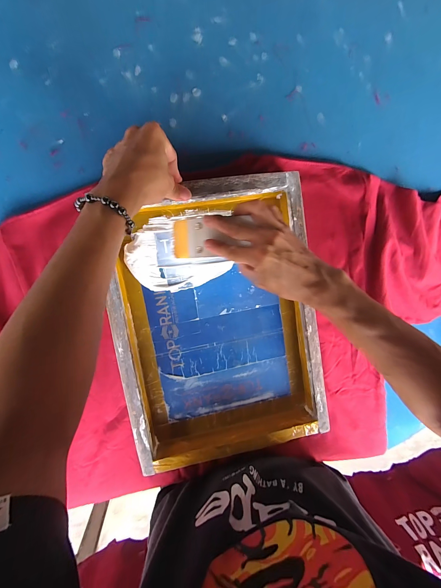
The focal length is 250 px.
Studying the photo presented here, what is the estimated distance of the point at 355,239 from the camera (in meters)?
0.419

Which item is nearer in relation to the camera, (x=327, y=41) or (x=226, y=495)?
(x=226, y=495)

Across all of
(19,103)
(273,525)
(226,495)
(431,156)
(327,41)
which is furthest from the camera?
(431,156)

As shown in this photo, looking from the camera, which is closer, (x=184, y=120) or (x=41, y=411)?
(x=41, y=411)

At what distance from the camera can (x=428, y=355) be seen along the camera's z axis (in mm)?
268

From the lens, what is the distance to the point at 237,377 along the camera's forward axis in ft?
1.364

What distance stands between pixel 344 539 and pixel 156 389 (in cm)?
28.0

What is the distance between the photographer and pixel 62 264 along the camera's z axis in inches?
8.00

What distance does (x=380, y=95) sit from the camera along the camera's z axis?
0.410m

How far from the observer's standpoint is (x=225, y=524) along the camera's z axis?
0.860ft

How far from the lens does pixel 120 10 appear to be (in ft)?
1.138

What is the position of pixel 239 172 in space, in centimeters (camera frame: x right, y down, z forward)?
(2.9, -18.4, 38.5)

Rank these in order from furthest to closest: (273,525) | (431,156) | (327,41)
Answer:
(431,156) > (327,41) > (273,525)

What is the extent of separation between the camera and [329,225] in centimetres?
42.1

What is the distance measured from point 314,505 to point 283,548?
0.344 feet

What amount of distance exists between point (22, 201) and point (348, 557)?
1.724ft

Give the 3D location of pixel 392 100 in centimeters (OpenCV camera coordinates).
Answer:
(28.1, -31.7, 41.5)

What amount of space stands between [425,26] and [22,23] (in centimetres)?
59.6

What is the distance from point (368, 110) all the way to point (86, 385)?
552 millimetres

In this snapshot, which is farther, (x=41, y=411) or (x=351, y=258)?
(x=351, y=258)

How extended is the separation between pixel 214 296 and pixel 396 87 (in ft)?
1.472

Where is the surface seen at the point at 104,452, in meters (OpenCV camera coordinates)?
(-0.177, 0.242, 0.387)

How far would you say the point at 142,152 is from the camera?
25.5 cm
